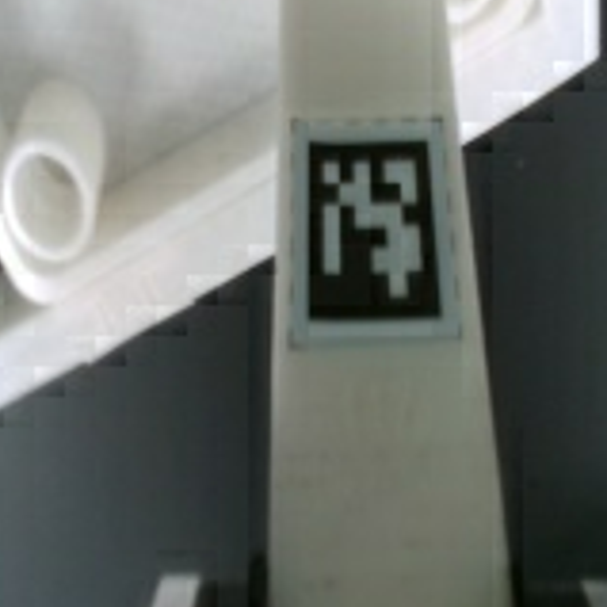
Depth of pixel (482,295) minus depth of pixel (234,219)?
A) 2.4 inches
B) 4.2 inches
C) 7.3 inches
A
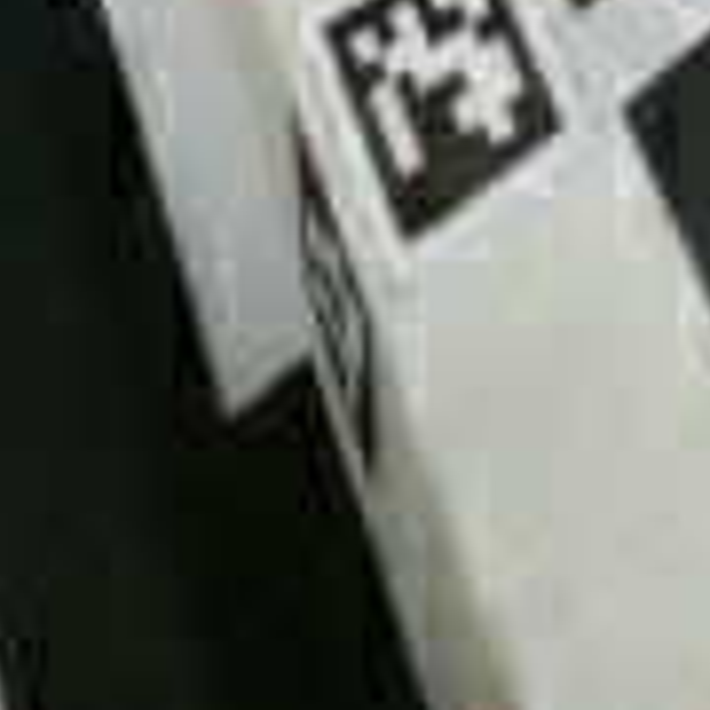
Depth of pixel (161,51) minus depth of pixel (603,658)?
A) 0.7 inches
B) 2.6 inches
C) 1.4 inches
B
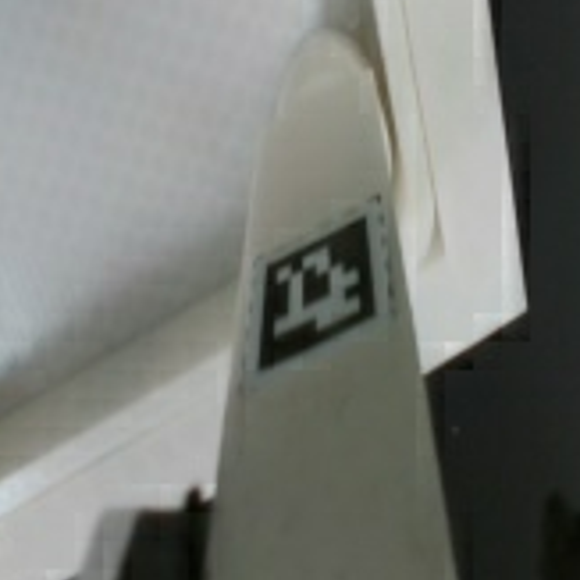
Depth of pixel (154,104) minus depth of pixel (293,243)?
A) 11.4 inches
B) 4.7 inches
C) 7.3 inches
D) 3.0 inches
D
